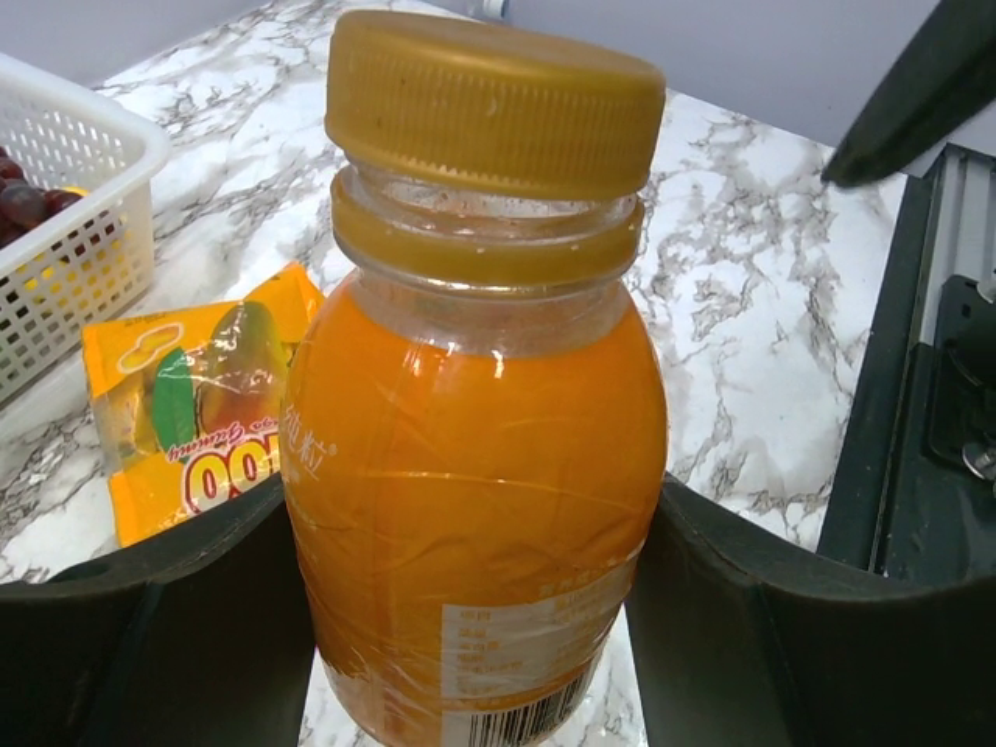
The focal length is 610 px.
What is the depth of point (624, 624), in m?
0.317
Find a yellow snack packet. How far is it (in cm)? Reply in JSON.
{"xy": [189, 382], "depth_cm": 28.9}
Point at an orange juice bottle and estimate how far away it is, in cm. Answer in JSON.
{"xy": [475, 419], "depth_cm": 7.4}
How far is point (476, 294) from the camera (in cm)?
6.8
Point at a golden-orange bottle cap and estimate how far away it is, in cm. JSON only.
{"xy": [500, 109], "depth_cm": 5.8}
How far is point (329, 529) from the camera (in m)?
0.084
